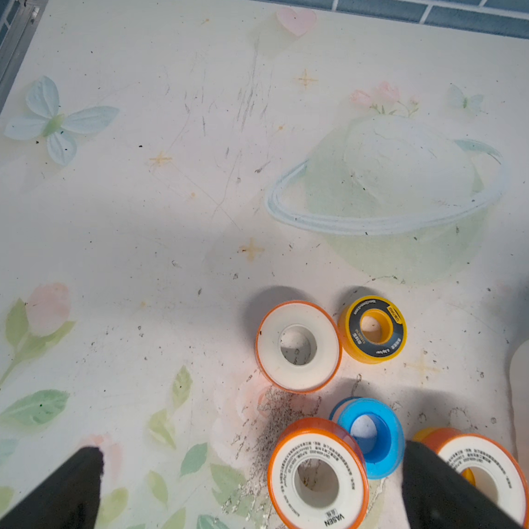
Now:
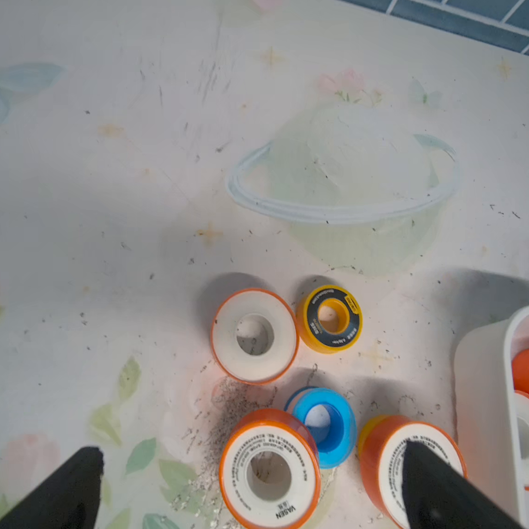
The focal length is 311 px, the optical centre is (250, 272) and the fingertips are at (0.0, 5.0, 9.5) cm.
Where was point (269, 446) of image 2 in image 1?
[315, 453]
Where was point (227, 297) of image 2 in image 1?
[270, 310]
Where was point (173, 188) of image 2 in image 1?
[217, 209]
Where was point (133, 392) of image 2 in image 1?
[185, 399]
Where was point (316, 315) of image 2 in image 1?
[358, 325]
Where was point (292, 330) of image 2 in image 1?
[334, 340]
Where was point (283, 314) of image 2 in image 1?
[325, 325]
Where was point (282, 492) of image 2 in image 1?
[330, 500]
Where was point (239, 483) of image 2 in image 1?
[287, 489]
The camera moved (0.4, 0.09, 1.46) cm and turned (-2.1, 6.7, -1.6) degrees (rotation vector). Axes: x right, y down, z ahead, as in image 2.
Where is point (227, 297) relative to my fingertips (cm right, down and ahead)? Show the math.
In image 1: (270, 310)
Lens distortion: small
With the camera's turn undone = (270, 310) rotated by (2.1, -6.7, 1.6) degrees = (233, 298)
Disparity in x = 233 - 227 = 6 px, too small to triangulate
Depth ~ 25.3 cm
Right of the camera = (x - centre x) * depth / focal length = (227 - 250) * 25.3 / 311 = -1.9 cm
Down from the camera = (y - centre y) * depth / focal length = (297 - 272) * 25.3 / 311 = 2.0 cm
From the fingertips = (right, down, depth) - fingertips = (-1.9, 2.0, 25.3) - (0.0, 5.0, 9.5) = (-1.9, -3.0, 15.8) cm
Would the fingertips close on that exact spot? no
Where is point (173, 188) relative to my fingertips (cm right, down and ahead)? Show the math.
In image 1: (217, 209)
Lens distortion: small
With the camera's turn undone = (217, 209) rotated by (2.1, -6.7, 1.6) degrees = (181, 194)
Disparity in x = 181 - 173 = 8 px, too small to triangulate
Depth ~ 29.7 cm
Right of the camera ~ -7.3 cm
Down from the camera ~ -7.5 cm
From the fingertips = (right, down, depth) - fingertips = (-7.3, -7.5, 29.7) - (0.0, 5.0, 9.5) = (-7.3, -12.5, 20.2) cm
Would the fingertips close on that exact spot? no
